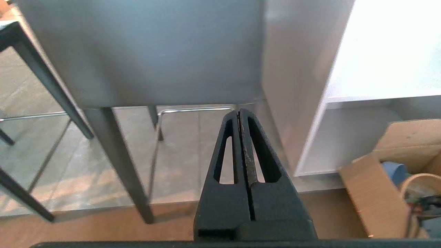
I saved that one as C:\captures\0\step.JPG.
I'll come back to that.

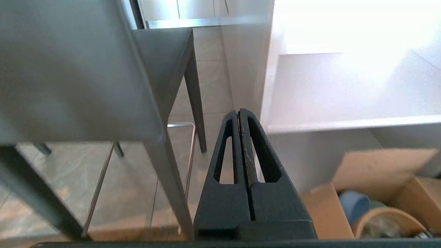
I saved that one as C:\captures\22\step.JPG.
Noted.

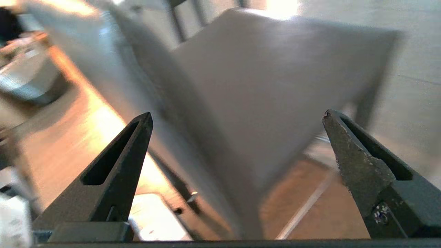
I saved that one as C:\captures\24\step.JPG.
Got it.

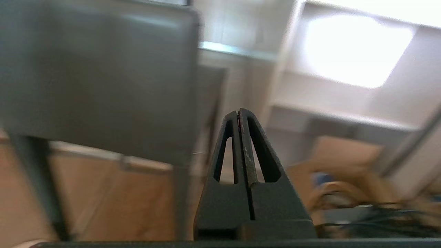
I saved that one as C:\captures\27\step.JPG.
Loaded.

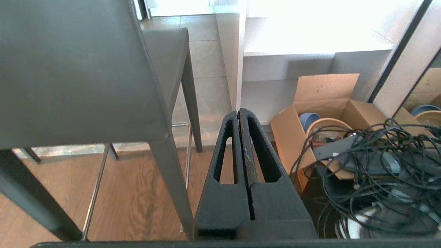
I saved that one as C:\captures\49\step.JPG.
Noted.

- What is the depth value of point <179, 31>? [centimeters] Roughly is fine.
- 64 cm.
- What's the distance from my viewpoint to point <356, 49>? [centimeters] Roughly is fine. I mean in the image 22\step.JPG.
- 71 cm.
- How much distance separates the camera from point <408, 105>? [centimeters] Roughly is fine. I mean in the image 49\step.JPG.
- 94 cm.
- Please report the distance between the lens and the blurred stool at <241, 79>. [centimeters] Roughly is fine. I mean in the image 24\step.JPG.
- 39 cm.
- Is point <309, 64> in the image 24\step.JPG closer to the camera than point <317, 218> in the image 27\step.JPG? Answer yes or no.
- Yes.
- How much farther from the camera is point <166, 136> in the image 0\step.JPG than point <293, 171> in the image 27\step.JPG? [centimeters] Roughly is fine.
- 17 cm.
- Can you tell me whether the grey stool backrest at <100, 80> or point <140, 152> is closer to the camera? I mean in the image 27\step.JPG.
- The grey stool backrest at <100, 80>.
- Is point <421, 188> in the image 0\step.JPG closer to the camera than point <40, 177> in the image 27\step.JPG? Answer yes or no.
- No.
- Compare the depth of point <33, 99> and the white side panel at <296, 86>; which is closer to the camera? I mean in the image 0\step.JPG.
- The white side panel at <296, 86>.
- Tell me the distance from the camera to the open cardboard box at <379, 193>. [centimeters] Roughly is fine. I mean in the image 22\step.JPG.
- 72 cm.
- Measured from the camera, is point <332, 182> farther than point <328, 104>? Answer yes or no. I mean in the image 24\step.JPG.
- Yes.
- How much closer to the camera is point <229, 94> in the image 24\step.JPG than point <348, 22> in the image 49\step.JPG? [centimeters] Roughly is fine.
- 55 cm.
